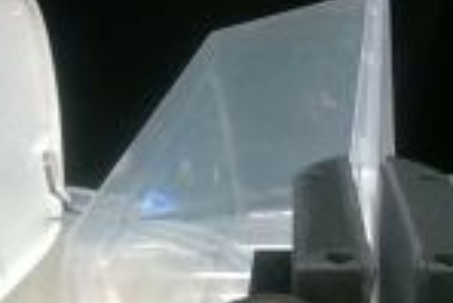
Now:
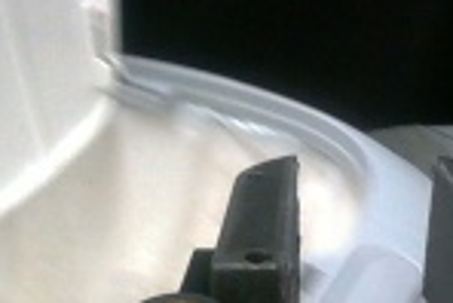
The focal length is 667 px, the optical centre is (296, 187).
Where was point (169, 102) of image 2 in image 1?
[113, 226]
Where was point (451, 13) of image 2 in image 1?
[424, 68]
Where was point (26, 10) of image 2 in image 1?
out of view
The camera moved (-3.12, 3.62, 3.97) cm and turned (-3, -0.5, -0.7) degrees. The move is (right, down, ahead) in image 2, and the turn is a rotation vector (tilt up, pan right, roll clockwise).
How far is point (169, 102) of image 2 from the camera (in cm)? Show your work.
Same point in image 1: (113, 226)
Lens distortion: small
Without the rotation = (113, 226) rotated by (3, 0.5, 0.7) degrees = (119, 189)
Disparity in y = 189 - 102 = 87 px
Pixels from centre = 189 - 187 = 2 px
Depth = (focal length * move down - pixels from centre * move ahead) / disparity = (667 * 3.62 - 2 * 3.97) / 87 = (2414.54 - 7.94) / 87 = 2406.6 / 87 = 27.7 cm
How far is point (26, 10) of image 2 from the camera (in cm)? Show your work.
Same point in image 1: out of view, so can't triangulate
Estimated depth: about 23.2 cm
